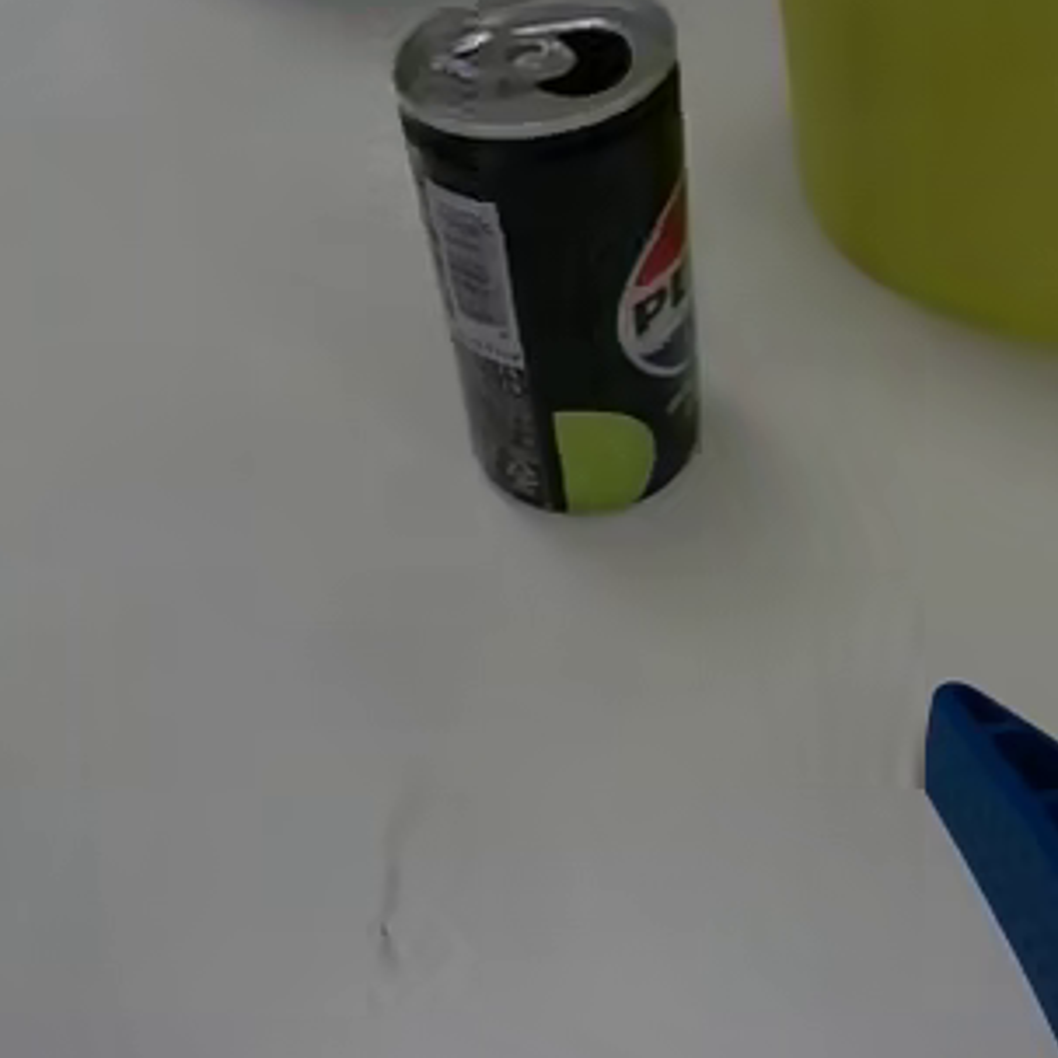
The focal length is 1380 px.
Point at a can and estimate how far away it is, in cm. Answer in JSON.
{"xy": [546, 169], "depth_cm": 23.9}
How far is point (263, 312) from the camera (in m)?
0.370
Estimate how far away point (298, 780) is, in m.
0.260
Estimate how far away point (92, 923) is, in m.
0.243
